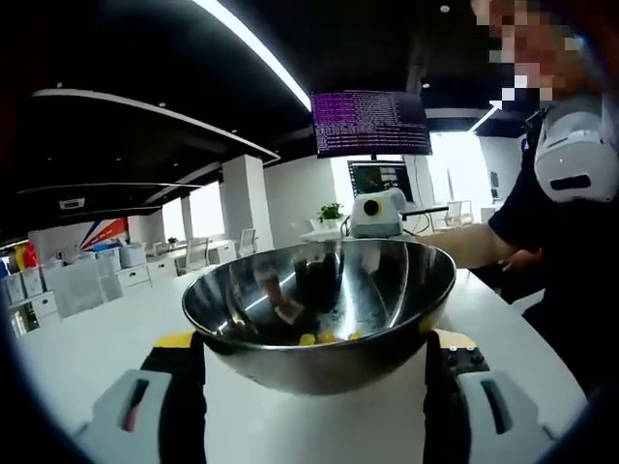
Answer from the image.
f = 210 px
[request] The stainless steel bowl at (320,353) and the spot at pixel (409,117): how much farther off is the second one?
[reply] 0.79 metres
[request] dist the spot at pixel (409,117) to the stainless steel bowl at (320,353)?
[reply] 1.12 metres
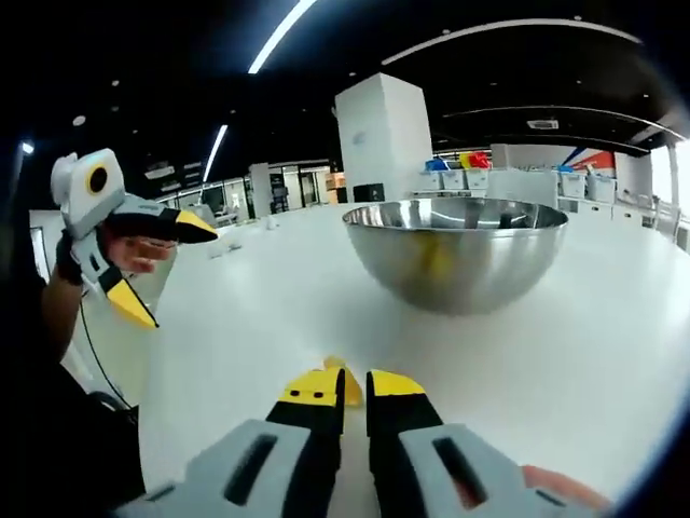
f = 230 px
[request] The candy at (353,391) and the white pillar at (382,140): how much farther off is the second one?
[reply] 2.64 metres
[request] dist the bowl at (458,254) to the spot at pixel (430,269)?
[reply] 0.02 metres
